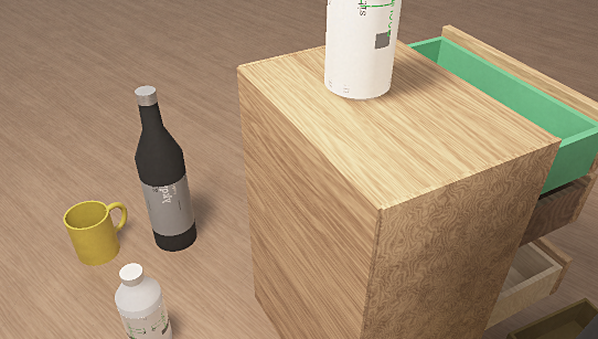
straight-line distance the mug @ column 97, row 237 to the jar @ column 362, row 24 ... 60.2 cm.
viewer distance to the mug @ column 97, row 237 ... 86.5 cm.
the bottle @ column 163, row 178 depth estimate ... 82.5 cm.
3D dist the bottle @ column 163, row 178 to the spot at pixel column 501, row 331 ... 58.4 cm.
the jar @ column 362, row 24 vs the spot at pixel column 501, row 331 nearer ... The jar @ column 362, row 24.
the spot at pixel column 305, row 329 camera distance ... 65.8 cm.
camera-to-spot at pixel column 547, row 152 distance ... 48.3 cm.
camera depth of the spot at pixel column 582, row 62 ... 153.9 cm.
